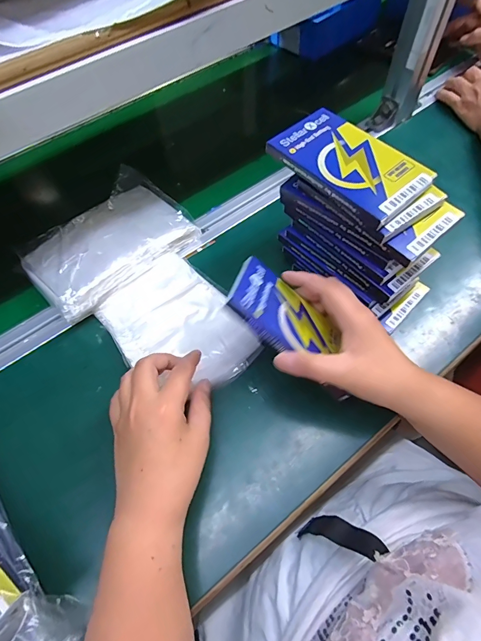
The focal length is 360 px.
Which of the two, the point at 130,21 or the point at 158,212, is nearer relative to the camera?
the point at 130,21

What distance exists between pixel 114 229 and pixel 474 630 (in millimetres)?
447

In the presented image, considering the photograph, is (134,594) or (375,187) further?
(375,187)

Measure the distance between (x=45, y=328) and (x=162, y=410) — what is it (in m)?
0.23

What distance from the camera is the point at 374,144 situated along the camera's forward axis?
336 mm

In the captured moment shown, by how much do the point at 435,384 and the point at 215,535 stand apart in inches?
8.90

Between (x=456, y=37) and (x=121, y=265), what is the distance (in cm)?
70.8

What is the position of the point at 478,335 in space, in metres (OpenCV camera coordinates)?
(0.252, 0.016, 0.386)

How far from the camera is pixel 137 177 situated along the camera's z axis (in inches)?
18.96

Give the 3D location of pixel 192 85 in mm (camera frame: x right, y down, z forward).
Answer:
(-96, -467, 723)

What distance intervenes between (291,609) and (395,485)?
6.78 inches

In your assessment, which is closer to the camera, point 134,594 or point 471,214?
point 134,594

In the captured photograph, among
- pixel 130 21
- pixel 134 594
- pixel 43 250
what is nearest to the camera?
pixel 134 594

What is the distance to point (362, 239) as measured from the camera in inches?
13.47

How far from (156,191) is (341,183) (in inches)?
10.40

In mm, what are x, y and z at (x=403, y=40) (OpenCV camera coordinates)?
(220, -377, 491)

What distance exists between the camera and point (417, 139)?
0.57m

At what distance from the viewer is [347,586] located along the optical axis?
0.30 meters

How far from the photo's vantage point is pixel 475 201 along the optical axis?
1.589ft

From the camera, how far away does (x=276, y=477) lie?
330 millimetres

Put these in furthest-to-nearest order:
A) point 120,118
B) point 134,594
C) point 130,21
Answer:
1. point 120,118
2. point 130,21
3. point 134,594

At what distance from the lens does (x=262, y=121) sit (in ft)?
2.79

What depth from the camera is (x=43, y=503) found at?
0.33m
